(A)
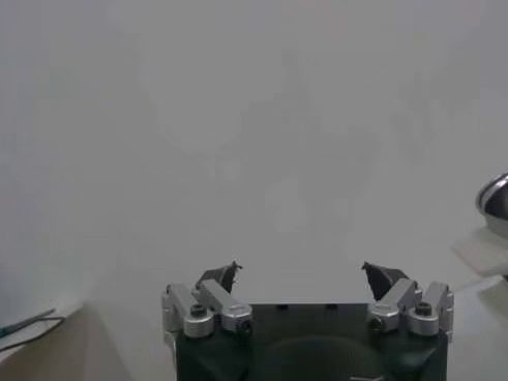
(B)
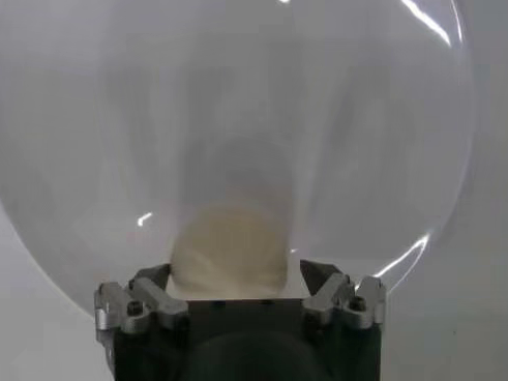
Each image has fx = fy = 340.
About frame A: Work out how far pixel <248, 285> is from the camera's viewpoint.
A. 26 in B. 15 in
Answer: A.
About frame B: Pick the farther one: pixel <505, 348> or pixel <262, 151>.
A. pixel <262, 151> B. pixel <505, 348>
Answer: B.
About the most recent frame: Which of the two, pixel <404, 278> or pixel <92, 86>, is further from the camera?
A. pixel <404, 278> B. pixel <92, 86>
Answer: A.
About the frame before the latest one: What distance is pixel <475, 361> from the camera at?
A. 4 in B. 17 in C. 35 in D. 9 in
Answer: B.
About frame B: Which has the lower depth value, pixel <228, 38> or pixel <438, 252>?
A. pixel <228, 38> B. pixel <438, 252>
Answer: A.
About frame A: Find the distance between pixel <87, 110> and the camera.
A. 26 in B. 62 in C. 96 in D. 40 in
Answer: A.
